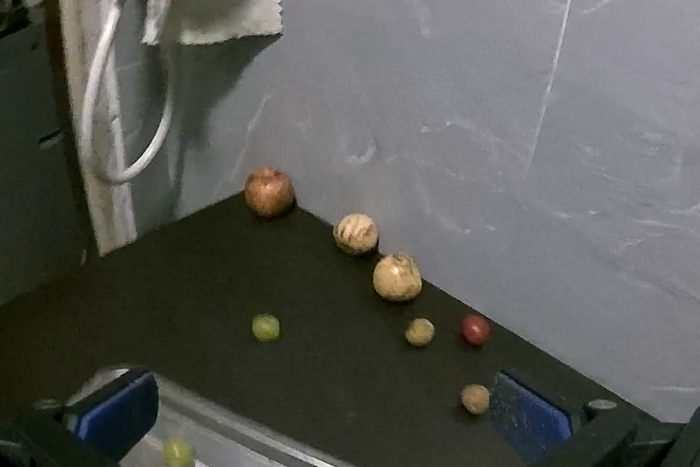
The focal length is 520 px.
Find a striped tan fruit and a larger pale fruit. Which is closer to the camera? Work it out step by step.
Striped tan fruit: pixel (356, 232), depth: about 60.5 cm
Larger pale fruit: pixel (397, 278), depth: about 54.8 cm
Compare the depths: 54.8 < 60.5
Answer: larger pale fruit
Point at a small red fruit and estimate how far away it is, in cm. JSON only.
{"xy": [475, 329], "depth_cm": 52.0}
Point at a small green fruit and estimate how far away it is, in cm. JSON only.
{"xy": [176, 453], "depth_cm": 38.2}
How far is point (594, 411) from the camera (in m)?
0.099
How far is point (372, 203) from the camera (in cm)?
62.4
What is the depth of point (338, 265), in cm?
61.8
